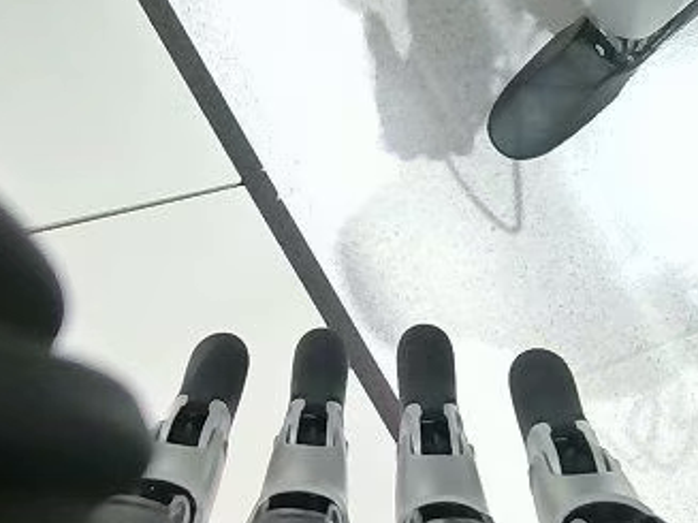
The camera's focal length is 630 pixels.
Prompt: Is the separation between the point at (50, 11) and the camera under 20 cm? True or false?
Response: false

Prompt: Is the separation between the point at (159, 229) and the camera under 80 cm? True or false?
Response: true

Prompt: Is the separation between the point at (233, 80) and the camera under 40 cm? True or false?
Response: false

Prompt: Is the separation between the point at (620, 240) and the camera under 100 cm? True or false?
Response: true

